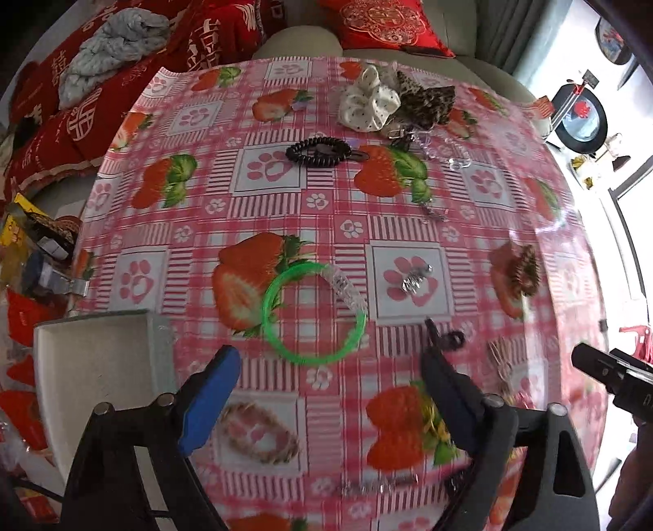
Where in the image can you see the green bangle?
(314, 315)

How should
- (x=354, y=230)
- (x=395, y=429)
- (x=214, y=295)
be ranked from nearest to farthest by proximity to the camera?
(x=395, y=429) → (x=214, y=295) → (x=354, y=230)

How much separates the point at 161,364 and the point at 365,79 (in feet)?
1.197

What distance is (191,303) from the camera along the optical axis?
0.620ft

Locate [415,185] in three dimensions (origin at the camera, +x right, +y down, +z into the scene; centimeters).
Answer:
(8.9, -9.7, 23.7)

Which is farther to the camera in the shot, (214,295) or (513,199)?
(513,199)

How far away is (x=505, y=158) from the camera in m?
0.269

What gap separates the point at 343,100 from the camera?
9.63 inches

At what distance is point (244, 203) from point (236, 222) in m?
0.021

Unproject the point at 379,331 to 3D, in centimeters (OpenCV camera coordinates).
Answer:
(3.9, 4.0, 19.1)

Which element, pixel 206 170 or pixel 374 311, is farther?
pixel 206 170

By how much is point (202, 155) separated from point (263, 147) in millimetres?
74

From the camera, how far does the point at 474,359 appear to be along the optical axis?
7.32 inches

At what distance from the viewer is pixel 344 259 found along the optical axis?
20.7 cm

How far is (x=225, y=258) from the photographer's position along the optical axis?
202 millimetres

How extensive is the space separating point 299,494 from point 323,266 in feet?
0.629

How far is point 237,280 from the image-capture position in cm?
19.7

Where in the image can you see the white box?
(94, 360)

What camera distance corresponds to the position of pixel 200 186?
8.82 inches

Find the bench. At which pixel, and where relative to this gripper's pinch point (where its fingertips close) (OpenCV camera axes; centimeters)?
(408, 213), offset (7.5, -9.8, 9.5)
